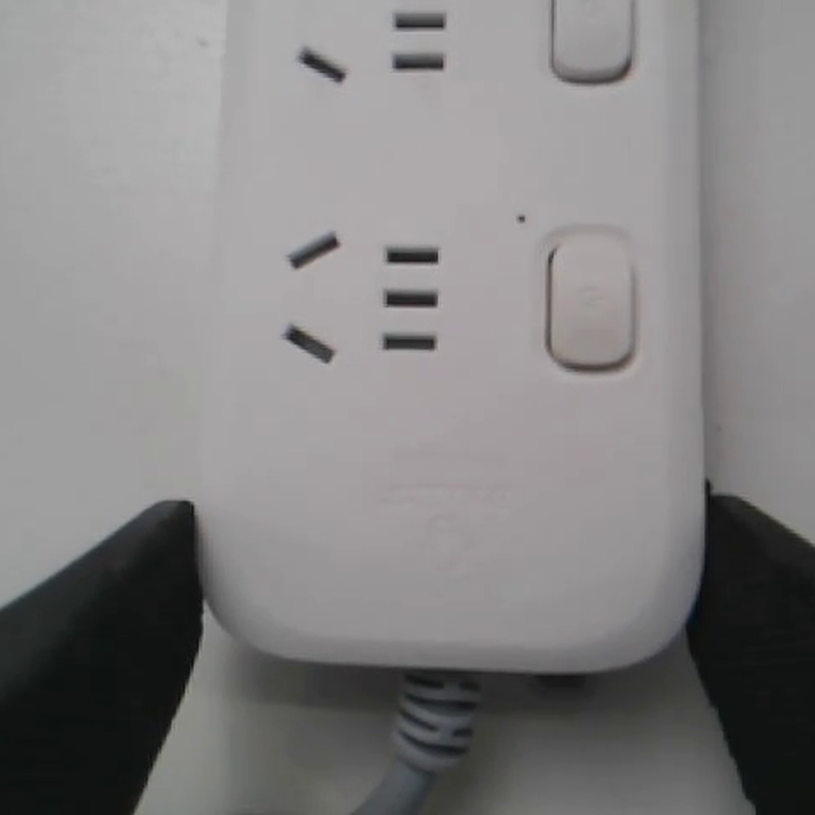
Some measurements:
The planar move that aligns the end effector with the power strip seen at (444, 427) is 1 mm left and 25 mm up.
